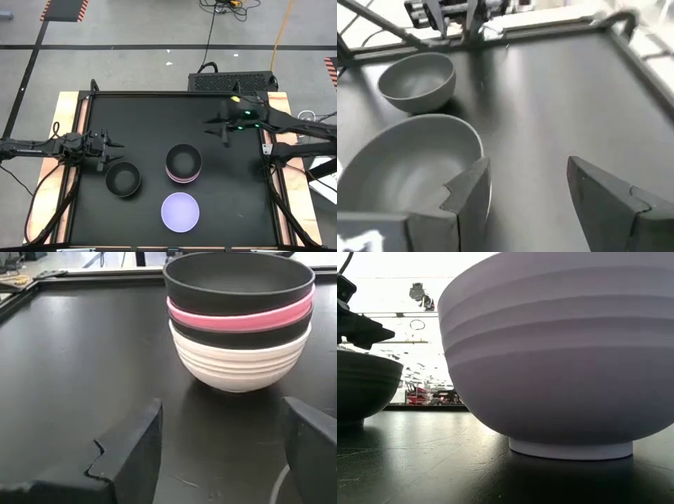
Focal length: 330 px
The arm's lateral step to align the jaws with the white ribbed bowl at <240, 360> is 3.2 centimetres right.
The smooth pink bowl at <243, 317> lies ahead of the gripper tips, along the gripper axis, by 17.5 centimetres.
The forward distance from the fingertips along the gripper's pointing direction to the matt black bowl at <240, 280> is 30.9 centimetres.
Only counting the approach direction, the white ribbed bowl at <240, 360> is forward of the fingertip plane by 18.0 centimetres.
